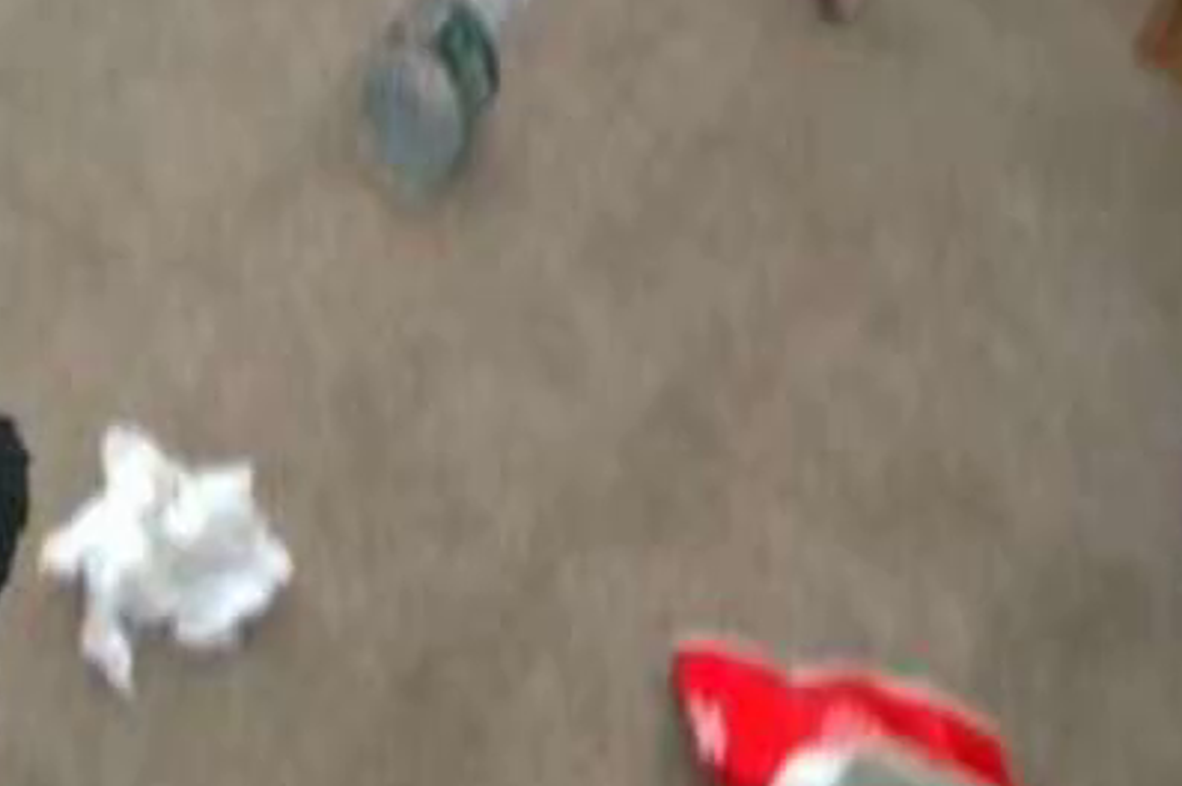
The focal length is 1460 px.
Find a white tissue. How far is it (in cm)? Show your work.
Position in the image: (168, 552)
Opposite edges: (80, 580), (255, 497)
Size in the image = sqrt((255 - 80)^2 + (580 - 497)^2) = 194 px
Actual size ≈ 7.7 cm
Distance = focal length * actual size / size in the image = 1460 * 7.7 / 194 = 57.9 cm
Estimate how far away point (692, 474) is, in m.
0.755
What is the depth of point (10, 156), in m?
0.738
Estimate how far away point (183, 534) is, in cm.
61.2
